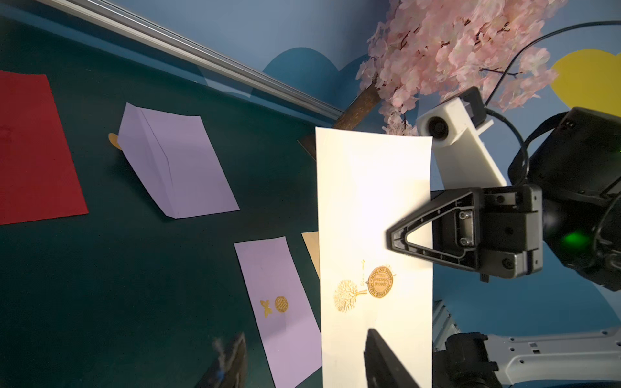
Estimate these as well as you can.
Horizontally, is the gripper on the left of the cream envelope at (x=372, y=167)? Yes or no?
Yes.

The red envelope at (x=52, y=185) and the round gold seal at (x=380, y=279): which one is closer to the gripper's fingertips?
round gold seal

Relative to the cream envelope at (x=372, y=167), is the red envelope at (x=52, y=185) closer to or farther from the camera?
farther

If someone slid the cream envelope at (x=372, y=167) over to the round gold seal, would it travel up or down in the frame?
down

